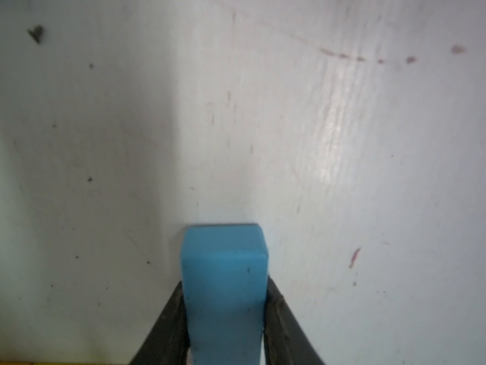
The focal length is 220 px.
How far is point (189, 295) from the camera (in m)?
0.074
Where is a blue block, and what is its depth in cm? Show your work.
Location: (223, 252)
Edges: (184, 294), (265, 294)
Apparent span = 265 - 184 = 81 px
Actual span ≈ 2.7 cm
Distance from the camera = focal length * actual span / apparent span = 220 * 2.7 / 81 = 7.3 cm
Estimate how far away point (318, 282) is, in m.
0.094
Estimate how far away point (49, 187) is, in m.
0.078
